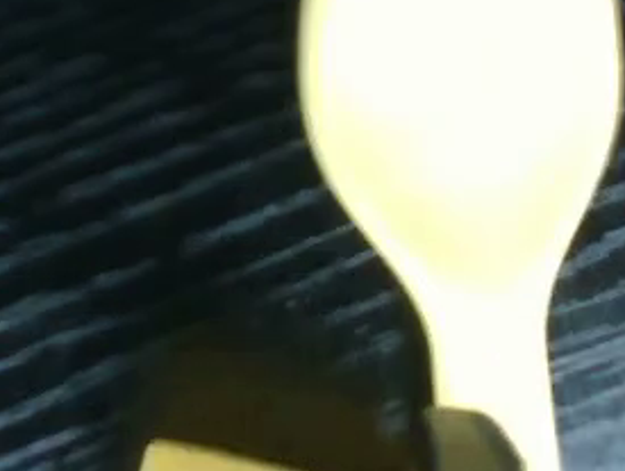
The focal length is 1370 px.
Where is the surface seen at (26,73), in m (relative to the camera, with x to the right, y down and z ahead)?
(-0.034, -0.019, 0.160)

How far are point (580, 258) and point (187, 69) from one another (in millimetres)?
53

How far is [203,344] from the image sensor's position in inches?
6.63

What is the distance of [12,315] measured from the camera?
0.544ft

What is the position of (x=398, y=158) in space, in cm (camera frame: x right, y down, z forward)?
(0.9, -0.9, 15.2)

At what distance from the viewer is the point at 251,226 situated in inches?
6.54

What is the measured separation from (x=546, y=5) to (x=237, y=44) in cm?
3.6

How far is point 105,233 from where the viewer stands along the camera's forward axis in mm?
165

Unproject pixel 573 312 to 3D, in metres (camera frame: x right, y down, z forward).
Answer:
(0.032, 0.009, 0.172)

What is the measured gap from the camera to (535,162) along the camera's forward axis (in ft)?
0.503

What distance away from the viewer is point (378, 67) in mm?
150

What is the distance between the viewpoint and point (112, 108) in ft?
0.531

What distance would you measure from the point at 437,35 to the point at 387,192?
0.018 m

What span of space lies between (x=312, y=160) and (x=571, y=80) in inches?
1.25

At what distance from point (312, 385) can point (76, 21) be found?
0.174ft

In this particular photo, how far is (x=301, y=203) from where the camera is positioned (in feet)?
0.544

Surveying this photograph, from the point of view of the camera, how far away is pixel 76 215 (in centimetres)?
16.4

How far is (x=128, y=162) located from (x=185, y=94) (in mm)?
11
